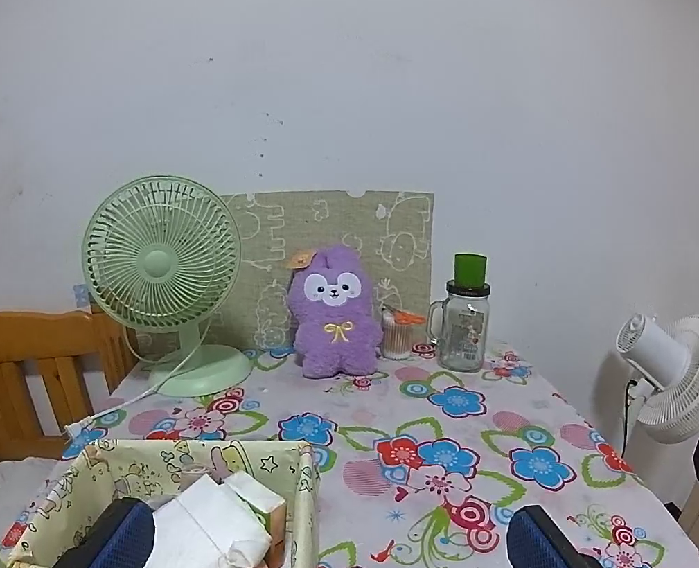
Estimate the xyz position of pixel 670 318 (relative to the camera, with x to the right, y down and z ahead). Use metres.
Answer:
(0.818, 0.034, 0.866)

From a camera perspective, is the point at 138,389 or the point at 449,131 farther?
the point at 449,131

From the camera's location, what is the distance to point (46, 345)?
0.688 m

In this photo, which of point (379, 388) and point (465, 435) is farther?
point (379, 388)

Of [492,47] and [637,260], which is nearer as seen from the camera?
[492,47]

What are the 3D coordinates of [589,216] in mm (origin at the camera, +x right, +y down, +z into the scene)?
(500, -167, 793)

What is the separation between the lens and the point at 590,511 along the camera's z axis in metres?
0.338

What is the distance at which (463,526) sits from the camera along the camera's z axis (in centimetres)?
33.0

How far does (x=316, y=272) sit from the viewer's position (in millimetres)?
704

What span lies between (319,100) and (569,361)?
0.741 metres

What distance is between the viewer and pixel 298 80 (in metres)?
0.690

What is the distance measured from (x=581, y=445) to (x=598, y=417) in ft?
1.862

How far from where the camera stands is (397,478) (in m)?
0.410

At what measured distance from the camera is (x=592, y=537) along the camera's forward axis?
0.304 m

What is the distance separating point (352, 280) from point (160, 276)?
1.024 ft

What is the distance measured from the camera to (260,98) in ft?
2.263

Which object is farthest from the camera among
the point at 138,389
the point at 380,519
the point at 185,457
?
the point at 138,389

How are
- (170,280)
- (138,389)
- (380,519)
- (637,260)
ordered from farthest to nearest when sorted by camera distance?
(637,260), (138,389), (170,280), (380,519)

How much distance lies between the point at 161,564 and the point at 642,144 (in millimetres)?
1092

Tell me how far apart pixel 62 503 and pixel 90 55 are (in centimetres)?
77.5

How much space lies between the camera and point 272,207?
736 millimetres

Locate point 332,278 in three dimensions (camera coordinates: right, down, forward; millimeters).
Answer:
(-28, -10, 699)

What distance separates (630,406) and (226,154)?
921mm
